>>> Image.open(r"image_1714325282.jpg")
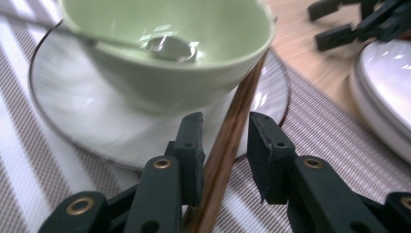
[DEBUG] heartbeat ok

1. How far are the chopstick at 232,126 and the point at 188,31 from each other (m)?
0.118 meters.
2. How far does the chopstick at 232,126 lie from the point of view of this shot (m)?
0.109 meters.
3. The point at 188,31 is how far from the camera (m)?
0.189 meters.
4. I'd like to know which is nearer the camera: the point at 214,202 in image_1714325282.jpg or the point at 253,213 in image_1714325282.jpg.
The point at 214,202 in image_1714325282.jpg.
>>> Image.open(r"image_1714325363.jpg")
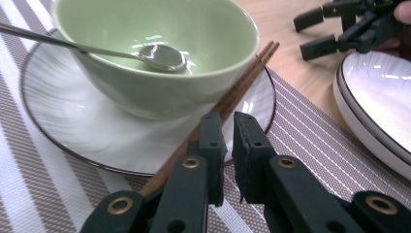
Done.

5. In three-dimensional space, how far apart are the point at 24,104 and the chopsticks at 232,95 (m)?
0.126 meters.
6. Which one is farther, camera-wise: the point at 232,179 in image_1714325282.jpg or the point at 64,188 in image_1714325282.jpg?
The point at 232,179 in image_1714325282.jpg.
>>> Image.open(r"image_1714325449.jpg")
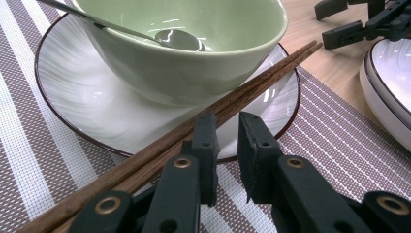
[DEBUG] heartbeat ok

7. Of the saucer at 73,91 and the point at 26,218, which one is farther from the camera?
The saucer at 73,91.
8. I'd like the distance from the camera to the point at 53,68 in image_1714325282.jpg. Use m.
0.141 meters.
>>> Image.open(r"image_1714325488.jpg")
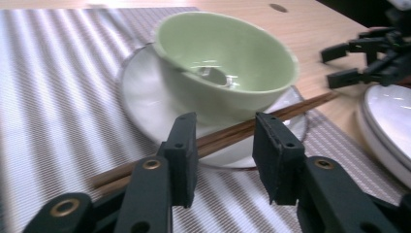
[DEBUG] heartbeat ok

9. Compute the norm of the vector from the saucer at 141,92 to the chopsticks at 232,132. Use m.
0.098 meters.
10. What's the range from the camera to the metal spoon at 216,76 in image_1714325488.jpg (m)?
0.229 meters.
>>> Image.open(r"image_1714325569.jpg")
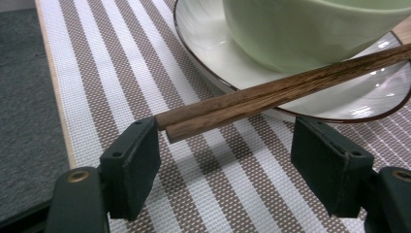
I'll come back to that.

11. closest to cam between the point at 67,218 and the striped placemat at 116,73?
The point at 67,218.
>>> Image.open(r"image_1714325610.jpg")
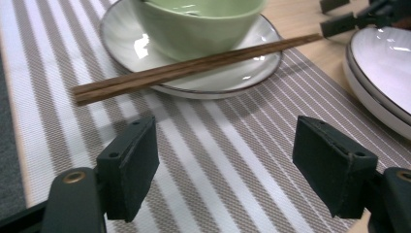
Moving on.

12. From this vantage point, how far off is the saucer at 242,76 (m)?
0.218 meters.
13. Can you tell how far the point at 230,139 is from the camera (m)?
0.181 meters.
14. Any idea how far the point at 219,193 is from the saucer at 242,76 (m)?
0.120 meters.
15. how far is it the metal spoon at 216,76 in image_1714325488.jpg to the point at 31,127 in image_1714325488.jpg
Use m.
0.171 meters.
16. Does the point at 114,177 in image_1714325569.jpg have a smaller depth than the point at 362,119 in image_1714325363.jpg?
Yes.
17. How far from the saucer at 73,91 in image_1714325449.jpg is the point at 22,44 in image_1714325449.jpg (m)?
0.084 meters.
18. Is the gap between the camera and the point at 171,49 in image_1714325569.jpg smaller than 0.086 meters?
No.
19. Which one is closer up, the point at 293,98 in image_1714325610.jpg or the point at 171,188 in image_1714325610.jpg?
The point at 171,188 in image_1714325610.jpg.
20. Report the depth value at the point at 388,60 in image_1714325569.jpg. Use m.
0.142 meters.
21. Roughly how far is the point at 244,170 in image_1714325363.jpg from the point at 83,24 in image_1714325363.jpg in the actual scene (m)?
0.129 meters.
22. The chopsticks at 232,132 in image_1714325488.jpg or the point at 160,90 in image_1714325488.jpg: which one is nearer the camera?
The chopsticks at 232,132 in image_1714325488.jpg.
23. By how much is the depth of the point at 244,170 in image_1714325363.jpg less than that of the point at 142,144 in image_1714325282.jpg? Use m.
0.061 meters.
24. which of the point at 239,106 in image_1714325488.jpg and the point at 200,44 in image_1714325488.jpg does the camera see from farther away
The point at 200,44 in image_1714325488.jpg.
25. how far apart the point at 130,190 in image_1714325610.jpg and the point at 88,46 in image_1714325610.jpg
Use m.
0.207 meters.
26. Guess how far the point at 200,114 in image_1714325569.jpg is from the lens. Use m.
0.087 meters.
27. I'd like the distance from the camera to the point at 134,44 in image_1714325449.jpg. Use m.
0.085 meters.
